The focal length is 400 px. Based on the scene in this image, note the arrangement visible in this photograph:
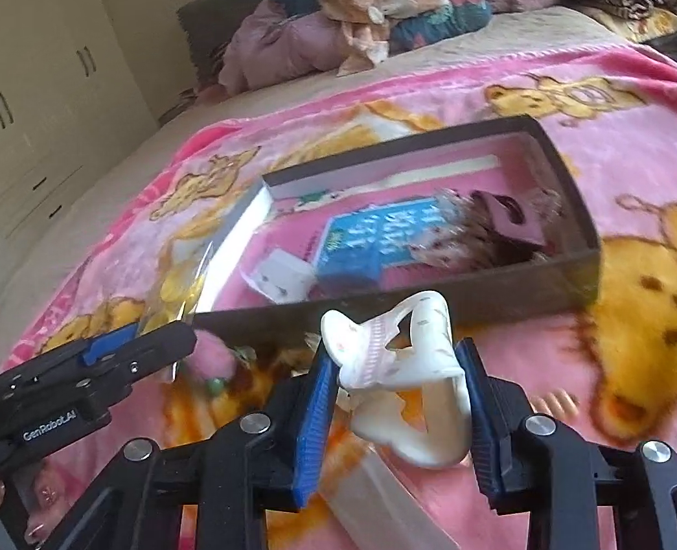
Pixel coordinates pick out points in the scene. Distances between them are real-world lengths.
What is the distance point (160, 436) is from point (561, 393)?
25.9 centimetres

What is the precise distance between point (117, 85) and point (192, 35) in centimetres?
82.2

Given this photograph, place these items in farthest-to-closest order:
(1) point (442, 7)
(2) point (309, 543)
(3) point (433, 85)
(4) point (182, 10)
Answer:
(4) point (182, 10)
(1) point (442, 7)
(3) point (433, 85)
(2) point (309, 543)

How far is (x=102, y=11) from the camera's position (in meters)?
2.117

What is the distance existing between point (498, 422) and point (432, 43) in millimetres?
1244

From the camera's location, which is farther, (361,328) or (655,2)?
(655,2)

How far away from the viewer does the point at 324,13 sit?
1.137 metres

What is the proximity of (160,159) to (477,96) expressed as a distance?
3.311ft

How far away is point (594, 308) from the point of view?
0.627 feet

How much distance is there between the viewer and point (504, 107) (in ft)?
1.496

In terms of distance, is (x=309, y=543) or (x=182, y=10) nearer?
(x=309, y=543)

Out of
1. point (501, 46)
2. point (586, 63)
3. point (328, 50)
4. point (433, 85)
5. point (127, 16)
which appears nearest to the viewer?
point (586, 63)

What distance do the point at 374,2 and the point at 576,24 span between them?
61.1 centimetres

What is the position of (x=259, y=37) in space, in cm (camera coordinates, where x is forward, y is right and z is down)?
(140.6, -35.8, -95.6)

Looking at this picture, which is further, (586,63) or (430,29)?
(430,29)

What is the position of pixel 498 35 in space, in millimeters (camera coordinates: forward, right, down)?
(904, 430, -675)

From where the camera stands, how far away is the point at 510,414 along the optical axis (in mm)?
81

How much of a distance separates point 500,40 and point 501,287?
0.958 m

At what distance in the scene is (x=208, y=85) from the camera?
220.5 cm

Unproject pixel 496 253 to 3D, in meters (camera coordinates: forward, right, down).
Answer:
(0.214, 0.090, -0.012)

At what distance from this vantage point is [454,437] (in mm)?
99

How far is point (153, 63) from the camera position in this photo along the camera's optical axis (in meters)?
2.409

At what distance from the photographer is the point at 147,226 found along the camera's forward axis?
601mm
